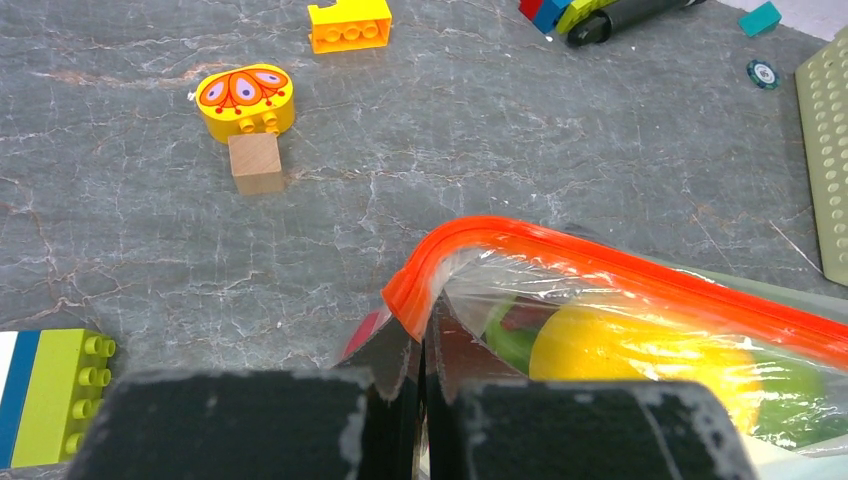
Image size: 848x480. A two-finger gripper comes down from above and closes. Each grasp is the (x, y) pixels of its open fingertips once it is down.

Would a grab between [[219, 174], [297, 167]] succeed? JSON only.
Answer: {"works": true}

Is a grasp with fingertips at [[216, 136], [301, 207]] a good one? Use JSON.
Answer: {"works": false, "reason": "blocked"}

